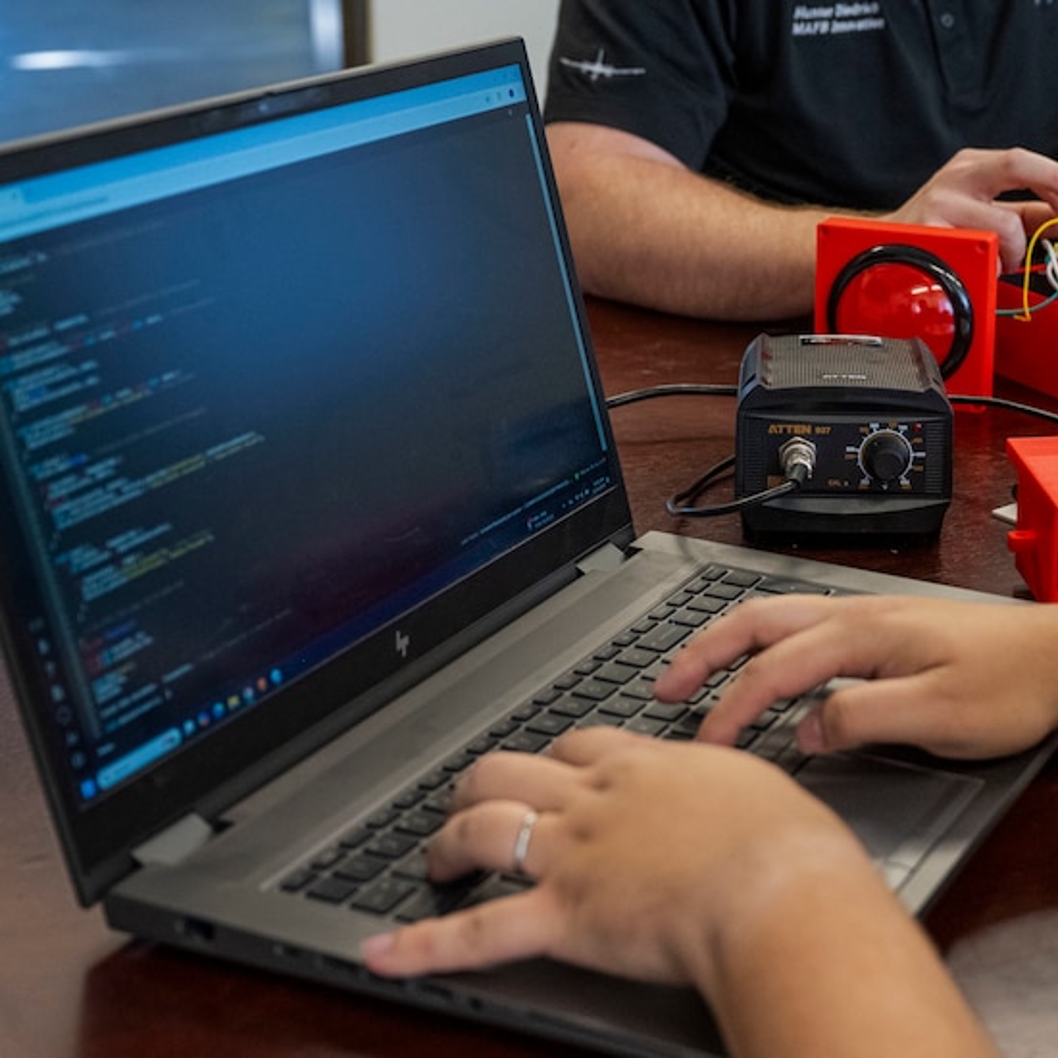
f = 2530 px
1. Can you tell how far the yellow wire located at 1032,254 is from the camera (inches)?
It's 57.5 inches away.
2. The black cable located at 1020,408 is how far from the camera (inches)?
Its depth is about 53.8 inches.
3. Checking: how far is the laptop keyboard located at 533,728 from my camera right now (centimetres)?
About 101.1 centimetres.
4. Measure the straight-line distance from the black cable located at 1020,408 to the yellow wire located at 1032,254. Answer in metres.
Around 0.132 metres, point to point.
